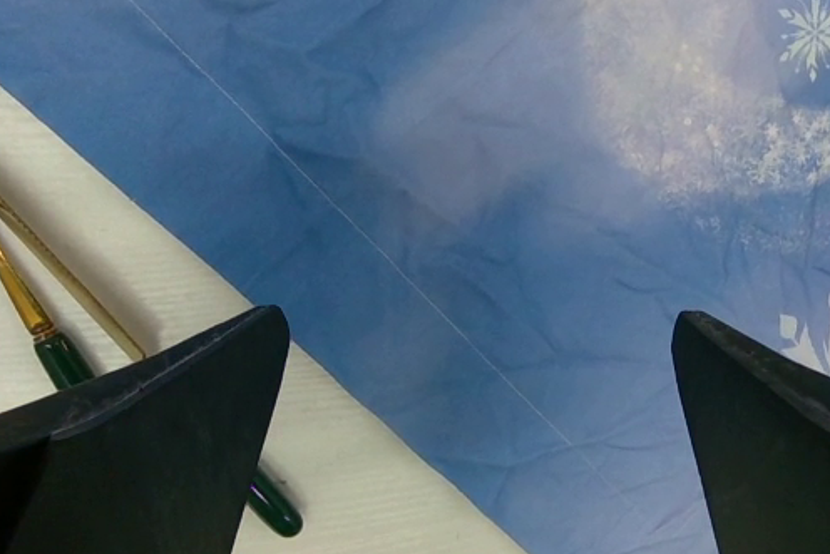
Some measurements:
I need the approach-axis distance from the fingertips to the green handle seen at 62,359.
1.1 in

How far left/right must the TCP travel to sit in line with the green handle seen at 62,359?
left 5.8 in

